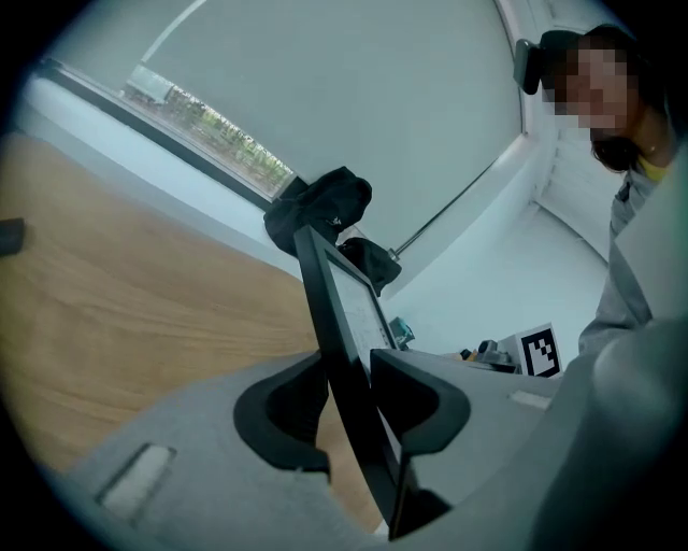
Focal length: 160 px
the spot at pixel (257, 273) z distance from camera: 30.4 centimetres.
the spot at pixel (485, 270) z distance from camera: 151.1 centimetres.
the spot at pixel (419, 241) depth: 122.7 centimetres.
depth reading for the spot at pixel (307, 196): 58.5 centimetres.
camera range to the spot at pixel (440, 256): 110.6 centimetres.
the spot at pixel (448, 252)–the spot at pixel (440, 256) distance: 9.9 centimetres.
